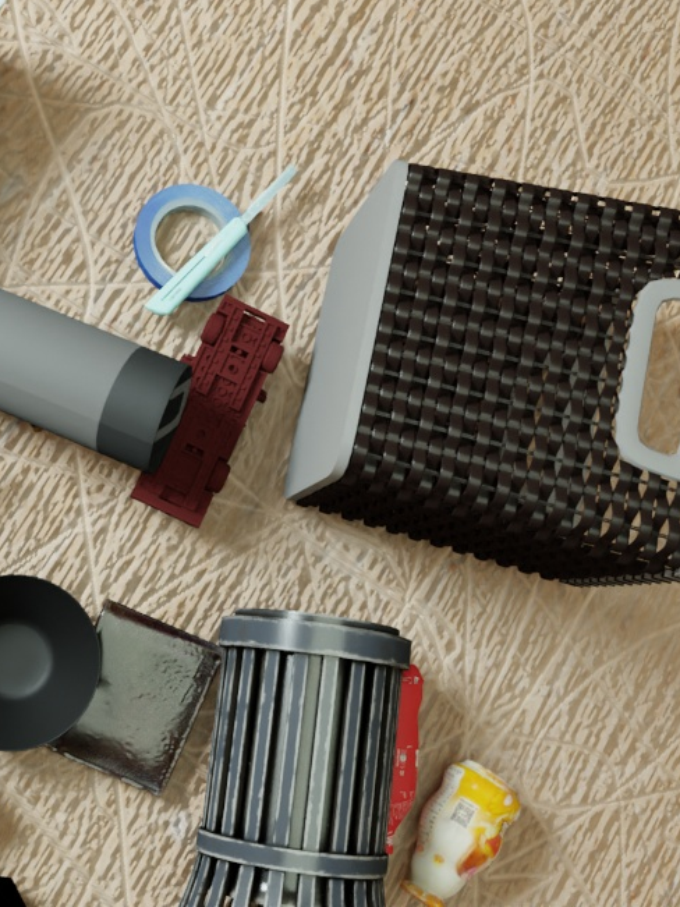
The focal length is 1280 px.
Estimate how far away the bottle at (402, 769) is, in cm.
97.2
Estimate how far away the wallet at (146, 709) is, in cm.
95.5
